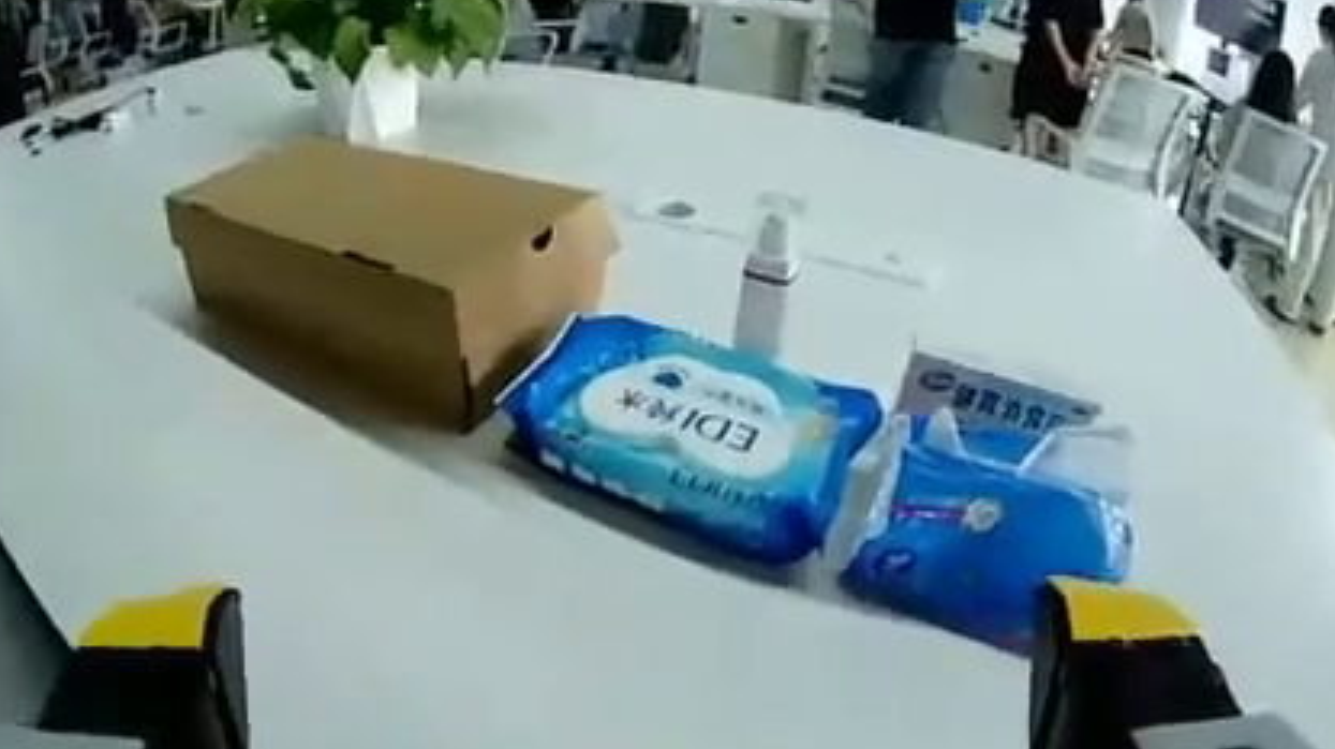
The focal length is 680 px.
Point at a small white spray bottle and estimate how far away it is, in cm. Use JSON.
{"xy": [773, 261], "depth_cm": 36.3}
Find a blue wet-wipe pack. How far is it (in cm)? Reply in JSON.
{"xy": [686, 425], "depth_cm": 32.7}
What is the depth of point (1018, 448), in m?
0.27
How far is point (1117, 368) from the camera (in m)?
0.45
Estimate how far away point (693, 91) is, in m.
1.16
